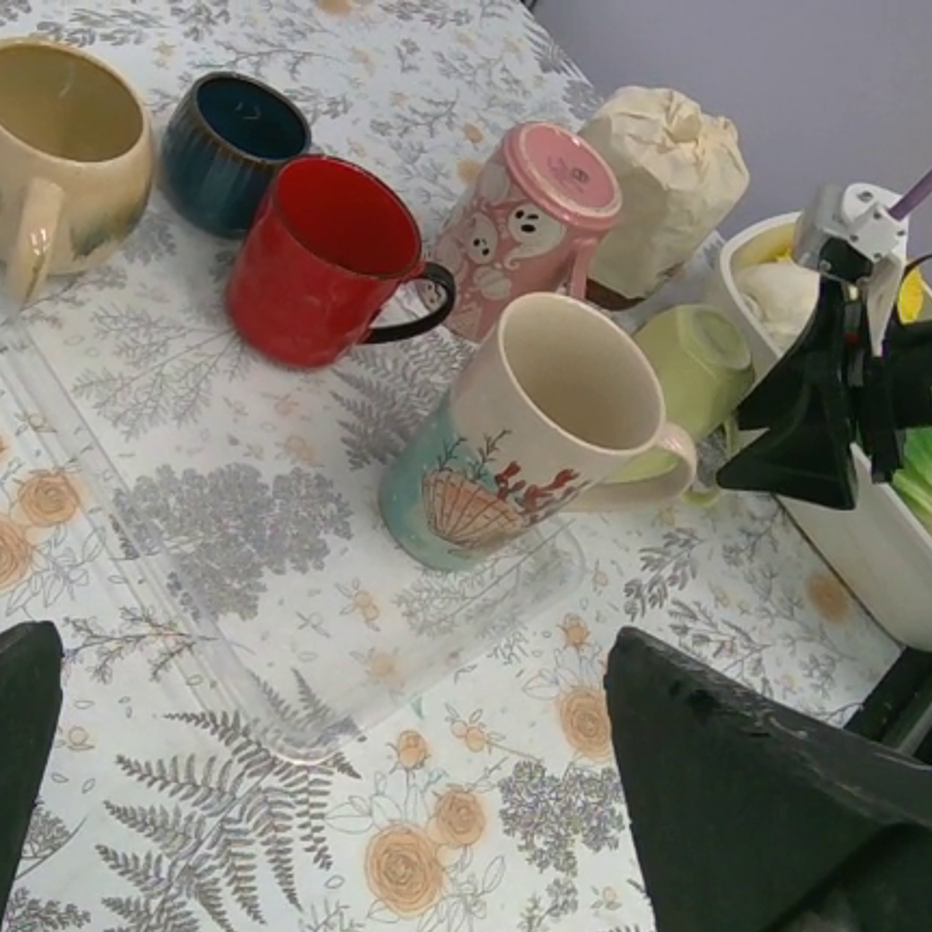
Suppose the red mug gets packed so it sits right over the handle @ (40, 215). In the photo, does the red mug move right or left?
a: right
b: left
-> b
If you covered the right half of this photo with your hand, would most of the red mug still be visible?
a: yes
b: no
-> a
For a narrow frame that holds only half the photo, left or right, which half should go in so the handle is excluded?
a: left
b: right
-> b
